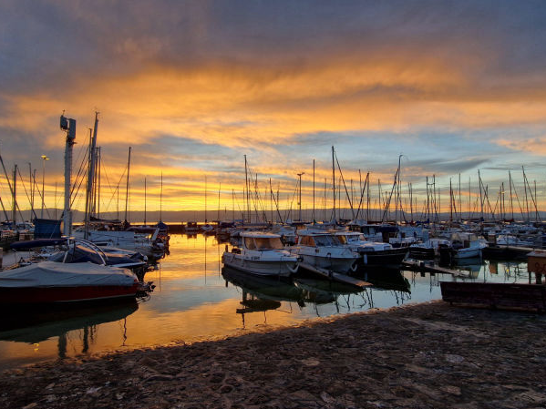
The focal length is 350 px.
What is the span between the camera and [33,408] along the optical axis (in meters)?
5.41

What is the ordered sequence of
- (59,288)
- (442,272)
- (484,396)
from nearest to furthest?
(484,396) < (59,288) < (442,272)

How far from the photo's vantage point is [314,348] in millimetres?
8593

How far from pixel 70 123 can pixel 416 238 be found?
39.5 meters

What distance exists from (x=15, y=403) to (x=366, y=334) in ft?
26.6

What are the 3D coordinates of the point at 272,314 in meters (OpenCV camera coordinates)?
(-0.09, 4.69, 14.86)

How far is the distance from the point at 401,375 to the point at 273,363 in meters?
2.52

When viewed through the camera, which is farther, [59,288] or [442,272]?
[442,272]

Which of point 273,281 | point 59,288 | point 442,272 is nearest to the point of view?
point 59,288

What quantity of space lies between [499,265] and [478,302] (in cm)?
2353

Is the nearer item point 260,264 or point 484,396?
point 484,396

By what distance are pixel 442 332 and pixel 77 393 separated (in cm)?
884

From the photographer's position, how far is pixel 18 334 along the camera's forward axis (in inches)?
437

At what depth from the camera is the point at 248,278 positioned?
23.4 metres

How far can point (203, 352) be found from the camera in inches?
333

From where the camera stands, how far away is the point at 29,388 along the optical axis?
6155 mm

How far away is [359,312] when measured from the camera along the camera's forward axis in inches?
540

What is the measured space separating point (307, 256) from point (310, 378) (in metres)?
20.5

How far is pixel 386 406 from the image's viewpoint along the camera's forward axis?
5.64 m

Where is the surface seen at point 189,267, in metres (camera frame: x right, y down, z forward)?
(-7.10, 5.32, 28.87)

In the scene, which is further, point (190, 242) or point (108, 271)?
point (190, 242)

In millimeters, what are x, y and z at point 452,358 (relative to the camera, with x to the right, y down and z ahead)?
(3781, 3289, 7808)

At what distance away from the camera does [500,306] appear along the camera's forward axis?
1204 cm
